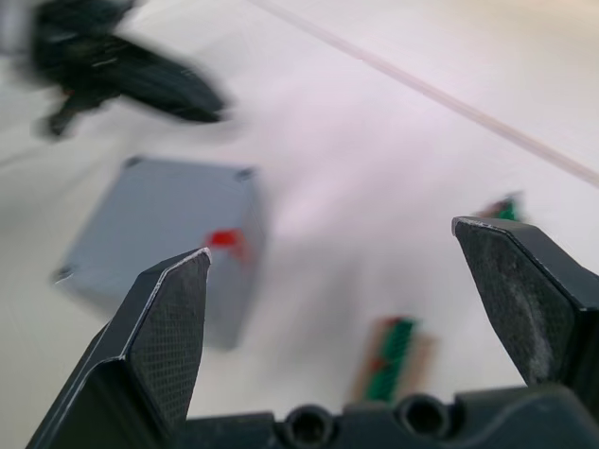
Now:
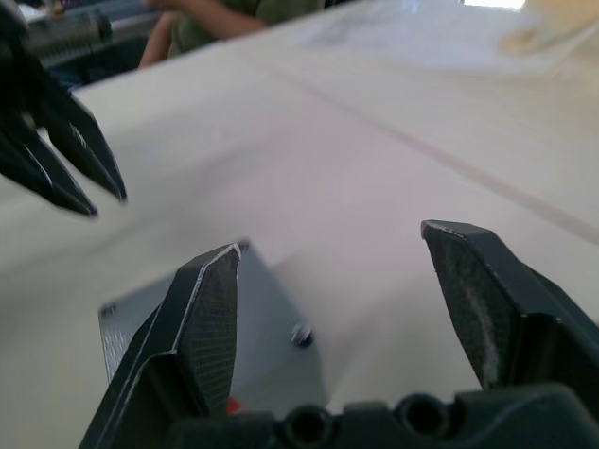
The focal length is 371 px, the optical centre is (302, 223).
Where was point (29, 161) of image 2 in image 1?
out of view
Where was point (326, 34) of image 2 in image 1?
out of view
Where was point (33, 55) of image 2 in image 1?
out of view
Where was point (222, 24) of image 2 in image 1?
out of view
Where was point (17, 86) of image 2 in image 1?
out of view
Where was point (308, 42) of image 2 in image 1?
out of view
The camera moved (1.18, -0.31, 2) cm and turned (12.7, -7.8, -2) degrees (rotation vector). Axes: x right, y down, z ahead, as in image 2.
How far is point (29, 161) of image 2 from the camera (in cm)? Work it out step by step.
Same point in image 1: out of view, so can't triangulate
Depth ≈ 15.4 cm
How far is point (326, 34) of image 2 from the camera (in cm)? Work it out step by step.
Same point in image 1: out of view, so can't triangulate
Depth ≈ 63.3 cm
